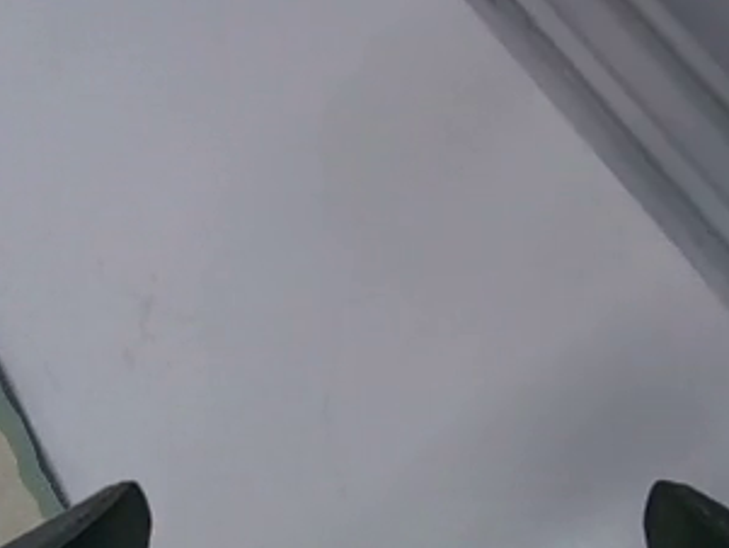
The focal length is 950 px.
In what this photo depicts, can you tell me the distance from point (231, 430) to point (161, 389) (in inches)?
1.57

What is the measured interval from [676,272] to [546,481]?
0.091m

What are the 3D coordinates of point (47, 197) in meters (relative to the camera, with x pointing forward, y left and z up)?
(0.461, 0.150, 0.035)

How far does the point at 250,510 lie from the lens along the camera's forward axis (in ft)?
1.276

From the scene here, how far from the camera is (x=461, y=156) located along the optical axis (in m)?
0.388

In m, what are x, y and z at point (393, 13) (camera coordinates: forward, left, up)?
(0.413, -0.013, 0.108)

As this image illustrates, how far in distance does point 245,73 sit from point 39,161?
0.113m

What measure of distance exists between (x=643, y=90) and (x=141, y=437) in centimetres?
25.4

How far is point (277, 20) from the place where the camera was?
434mm

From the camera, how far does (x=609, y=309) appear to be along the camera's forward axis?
0.352m

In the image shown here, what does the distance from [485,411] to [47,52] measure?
282mm

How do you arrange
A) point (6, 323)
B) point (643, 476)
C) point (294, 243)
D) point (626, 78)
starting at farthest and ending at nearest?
point (6, 323)
point (294, 243)
point (626, 78)
point (643, 476)

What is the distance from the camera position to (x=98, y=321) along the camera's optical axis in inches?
17.18

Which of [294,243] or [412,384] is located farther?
[294,243]

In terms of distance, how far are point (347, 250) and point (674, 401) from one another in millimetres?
145

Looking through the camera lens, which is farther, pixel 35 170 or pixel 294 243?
pixel 35 170

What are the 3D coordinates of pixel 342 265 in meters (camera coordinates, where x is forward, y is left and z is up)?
(0.397, 0.009, 0.003)

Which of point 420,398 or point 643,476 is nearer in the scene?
point 643,476

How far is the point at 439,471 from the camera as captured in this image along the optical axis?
1.191 feet

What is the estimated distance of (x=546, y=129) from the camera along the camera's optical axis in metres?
0.377

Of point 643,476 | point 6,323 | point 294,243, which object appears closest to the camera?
point 643,476

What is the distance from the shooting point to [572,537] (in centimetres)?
33.9

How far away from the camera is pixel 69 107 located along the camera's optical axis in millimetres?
468
